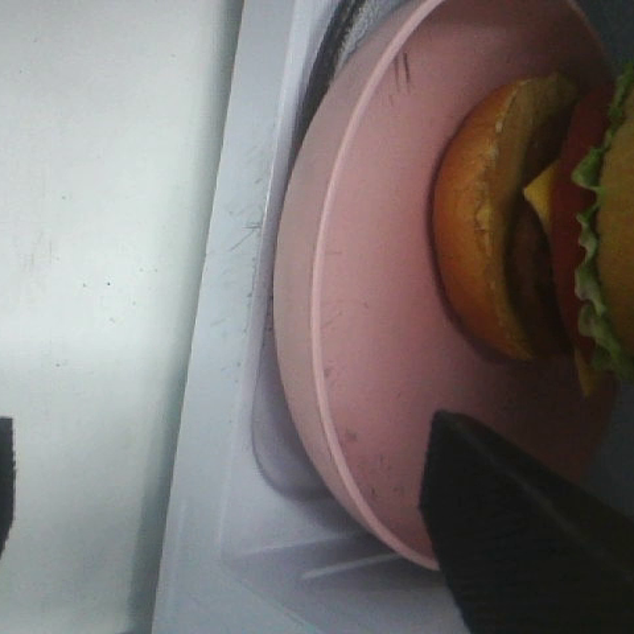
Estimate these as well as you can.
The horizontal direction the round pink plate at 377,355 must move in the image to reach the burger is right.
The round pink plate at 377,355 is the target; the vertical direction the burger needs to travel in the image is down.
